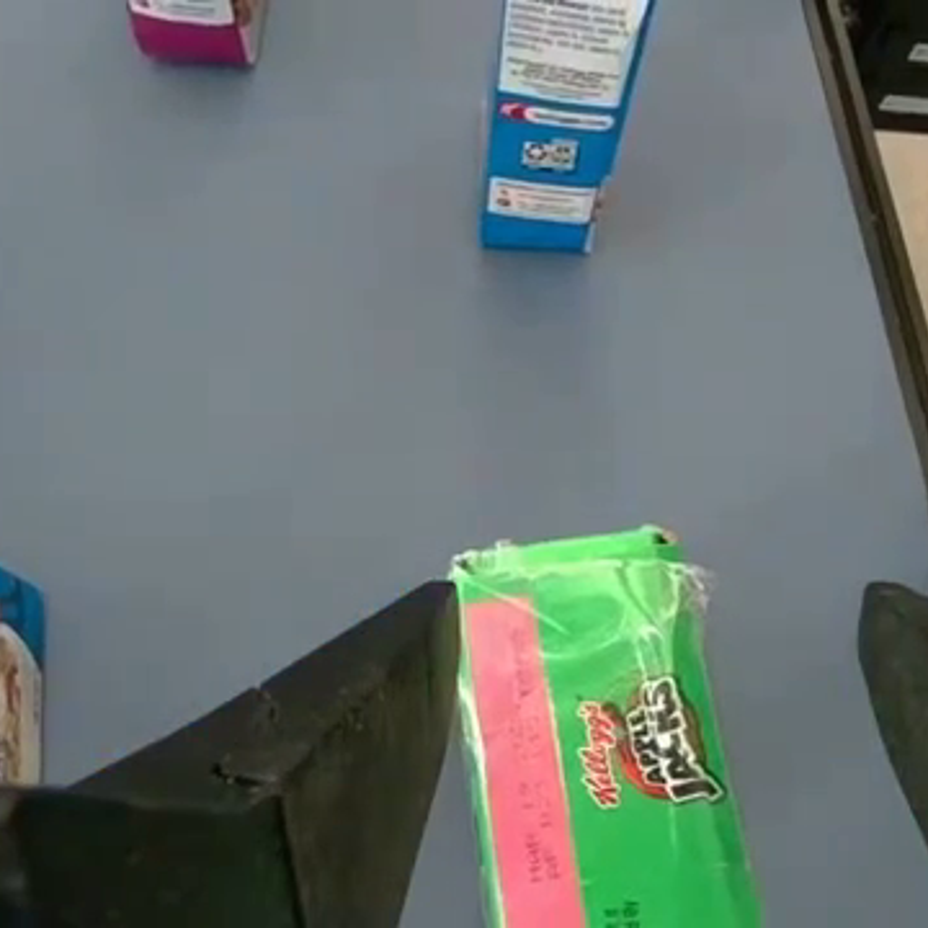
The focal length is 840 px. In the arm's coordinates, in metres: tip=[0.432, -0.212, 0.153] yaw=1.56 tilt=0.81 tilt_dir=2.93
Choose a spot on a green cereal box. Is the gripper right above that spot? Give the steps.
Green cereal box: pixel (612, 836)
Where the gripper would land: (616, 664)
Gap right in the picture ≈ -0.001 m
Gap up in the picture ≈ -0.025 m
Picture right, in the arm's axes = (cos(yaw), sin(yaw)) = (cos(1.56), sin(1.56)) = (0.011, 1.000)
Picture up, in the arm's axes = (-sin(yaw), cos(yaw)) = (-1.000, 0.011)
Move = gap right × picture right + gap up × picture up = -0.001 × (0.011, 1.000) + (-0.025) × (-1.000, 0.011) = (0.025, -0.001) m
Goal = tip + move = (0.432, -0.212) + (0.025, -0.001) = (0.457, -0.213) m
Distance to move = √(0.025² + (-0.001)²) = 0.025 m
Lined up (within 0.02 m)? 0.025 ≥ 0.02, so no
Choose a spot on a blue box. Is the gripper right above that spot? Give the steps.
Blue box: pixel (570, 39)
Where the gripper would land: (616, 664)
Gap right in the picture ≈ -0.005 m
Gap up in the picture ≈ 0.175 m
Picture right, in the arm's axes = (cos(yaw), sin(yaw)) = (cos(1.56), sin(1.56)) = (0.011, 1.000)
Picture up, in the arm's axes = (-sin(yaw), cos(yaw)) = (-1.000, 0.011)
Move = gap right × picture right + gap up × picture up = -0.005 × (0.011, 1.000) + 0.175 × (-1.000, 0.011) = (-0.175, -0.003) m
Goal = tip + move = (0.432, -0.212) + (-0.175, -0.003) = (0.257, -0.215) m
Distance to move = √((-0.175)² + (-0.003)²) = 0.175 m
Lined up (within 0.02 m)? 0.175 ≥ 0.02, so no
